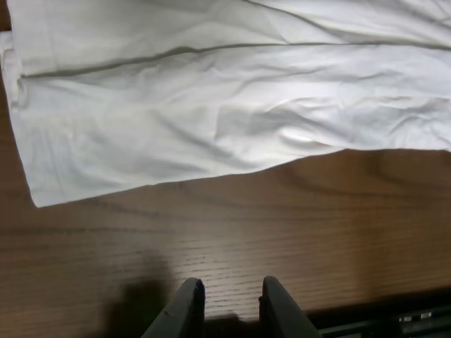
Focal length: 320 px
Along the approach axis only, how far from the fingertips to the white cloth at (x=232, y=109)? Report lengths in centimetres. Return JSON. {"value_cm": 21.1}
